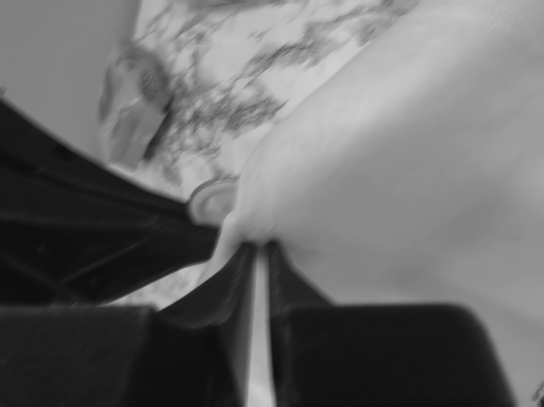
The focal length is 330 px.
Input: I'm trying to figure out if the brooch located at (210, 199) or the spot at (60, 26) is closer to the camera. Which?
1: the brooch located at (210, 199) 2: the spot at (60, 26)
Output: 1
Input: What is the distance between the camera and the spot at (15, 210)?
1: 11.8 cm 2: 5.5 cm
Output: 1
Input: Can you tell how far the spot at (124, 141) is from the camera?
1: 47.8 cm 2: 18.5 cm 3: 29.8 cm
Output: 1
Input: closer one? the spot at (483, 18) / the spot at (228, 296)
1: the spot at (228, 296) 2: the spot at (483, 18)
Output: 1
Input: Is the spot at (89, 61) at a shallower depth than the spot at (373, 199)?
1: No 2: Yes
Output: 1
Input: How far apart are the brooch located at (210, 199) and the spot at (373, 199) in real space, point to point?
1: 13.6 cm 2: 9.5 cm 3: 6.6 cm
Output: 2
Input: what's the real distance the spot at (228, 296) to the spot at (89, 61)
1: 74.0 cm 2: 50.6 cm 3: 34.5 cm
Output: 1
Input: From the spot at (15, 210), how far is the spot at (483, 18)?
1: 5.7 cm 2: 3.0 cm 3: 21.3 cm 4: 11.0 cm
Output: 3
